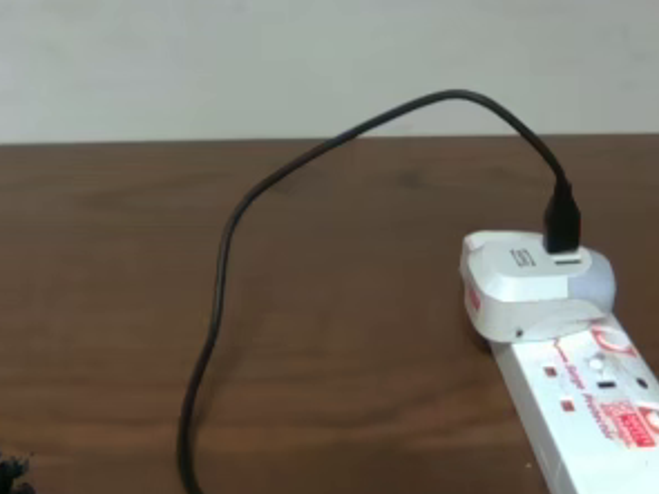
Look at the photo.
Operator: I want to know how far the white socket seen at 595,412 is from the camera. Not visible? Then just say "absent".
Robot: about 30.7cm
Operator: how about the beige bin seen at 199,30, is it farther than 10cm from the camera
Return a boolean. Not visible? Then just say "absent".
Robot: absent
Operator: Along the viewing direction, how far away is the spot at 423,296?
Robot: about 42.1cm
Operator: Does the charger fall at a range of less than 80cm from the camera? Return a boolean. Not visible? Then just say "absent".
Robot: true
